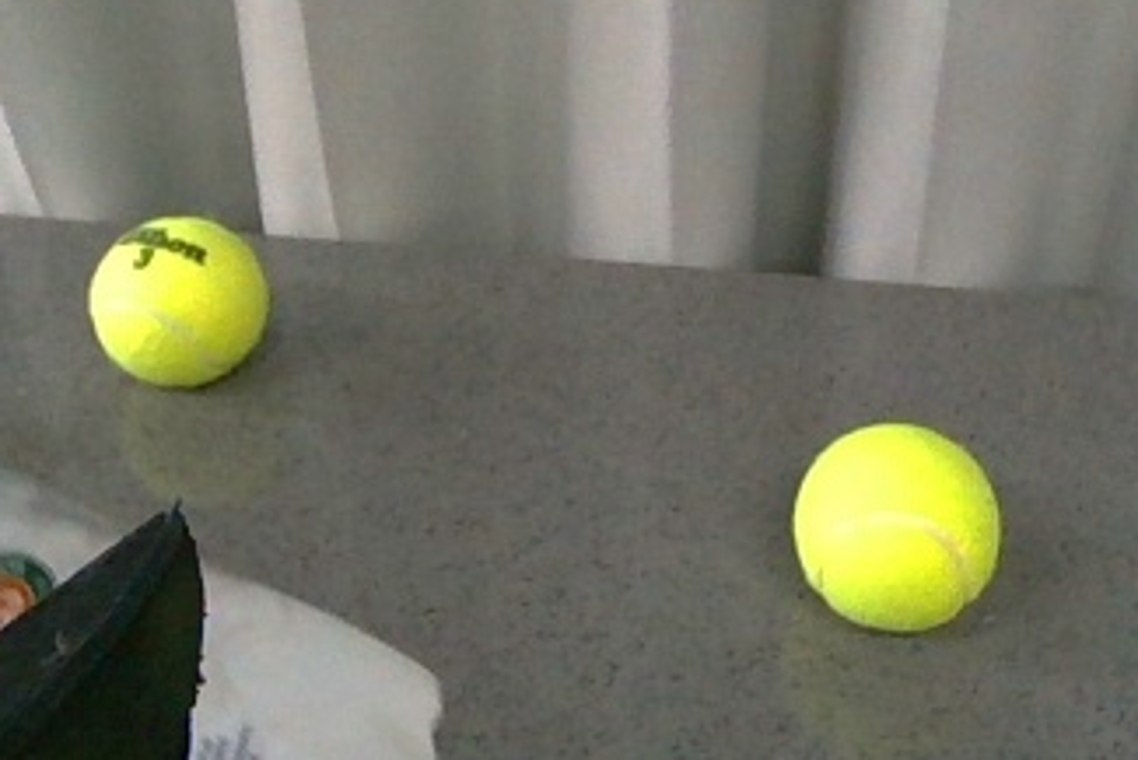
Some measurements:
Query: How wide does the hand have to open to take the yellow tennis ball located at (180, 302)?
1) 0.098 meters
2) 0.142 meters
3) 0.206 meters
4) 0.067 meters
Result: 4
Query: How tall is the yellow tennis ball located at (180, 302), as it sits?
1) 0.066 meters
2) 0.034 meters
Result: 1
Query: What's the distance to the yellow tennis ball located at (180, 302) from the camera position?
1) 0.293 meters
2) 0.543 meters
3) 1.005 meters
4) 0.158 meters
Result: 2
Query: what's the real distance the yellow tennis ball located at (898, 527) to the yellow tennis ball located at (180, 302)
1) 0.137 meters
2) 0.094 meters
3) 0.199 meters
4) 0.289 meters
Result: 4
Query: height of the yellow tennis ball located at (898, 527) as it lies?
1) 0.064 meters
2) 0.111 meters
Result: 1
